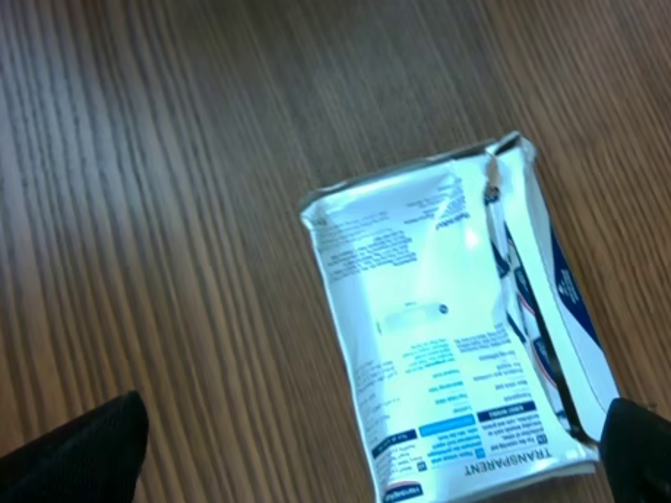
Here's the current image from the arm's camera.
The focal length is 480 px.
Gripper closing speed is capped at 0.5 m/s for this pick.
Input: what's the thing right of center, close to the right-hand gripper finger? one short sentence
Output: It's a white plastic packet with blue and black printing on it.
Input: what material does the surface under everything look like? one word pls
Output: Wood
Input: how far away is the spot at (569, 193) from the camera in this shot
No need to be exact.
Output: 178 mm
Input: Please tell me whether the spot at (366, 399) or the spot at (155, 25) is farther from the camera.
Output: the spot at (155, 25)
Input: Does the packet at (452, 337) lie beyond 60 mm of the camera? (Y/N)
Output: Y
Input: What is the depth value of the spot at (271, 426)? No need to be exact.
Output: 194 mm
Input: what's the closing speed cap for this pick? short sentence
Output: The gripper closing speed is capped at 0.5 m/s.
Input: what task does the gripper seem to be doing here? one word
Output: Grasping
